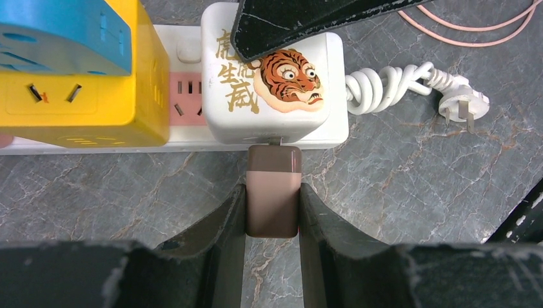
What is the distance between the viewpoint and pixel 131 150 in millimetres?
189

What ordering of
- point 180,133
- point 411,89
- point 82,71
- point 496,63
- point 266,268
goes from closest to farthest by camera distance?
point 82,71, point 180,133, point 266,268, point 411,89, point 496,63

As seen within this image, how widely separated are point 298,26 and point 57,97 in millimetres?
95

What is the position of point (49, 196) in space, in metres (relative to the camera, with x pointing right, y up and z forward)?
(-0.145, -0.028, 0.182)

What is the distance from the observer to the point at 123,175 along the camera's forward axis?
19.0cm

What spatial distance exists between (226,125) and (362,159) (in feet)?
0.441

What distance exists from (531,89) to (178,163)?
0.309 meters

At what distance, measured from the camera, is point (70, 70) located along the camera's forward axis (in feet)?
0.328

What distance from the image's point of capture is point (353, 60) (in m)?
0.224

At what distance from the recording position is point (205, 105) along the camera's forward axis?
0.116 metres

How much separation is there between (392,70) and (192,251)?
19.9 cm

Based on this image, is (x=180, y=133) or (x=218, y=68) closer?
(x=218, y=68)

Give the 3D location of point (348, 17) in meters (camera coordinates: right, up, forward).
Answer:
(0.026, 0.047, 0.095)

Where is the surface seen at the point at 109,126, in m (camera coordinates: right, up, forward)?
(-0.064, 0.011, 0.111)

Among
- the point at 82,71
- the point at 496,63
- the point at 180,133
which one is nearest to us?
the point at 82,71

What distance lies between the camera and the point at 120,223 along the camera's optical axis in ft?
0.611

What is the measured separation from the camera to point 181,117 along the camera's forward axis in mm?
171

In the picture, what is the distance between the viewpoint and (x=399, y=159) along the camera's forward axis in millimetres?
219

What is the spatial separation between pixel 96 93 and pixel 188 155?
9.3cm

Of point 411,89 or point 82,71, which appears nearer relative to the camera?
point 82,71

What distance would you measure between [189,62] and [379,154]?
0.503 ft

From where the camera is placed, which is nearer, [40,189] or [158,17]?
[40,189]

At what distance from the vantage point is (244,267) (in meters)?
0.193
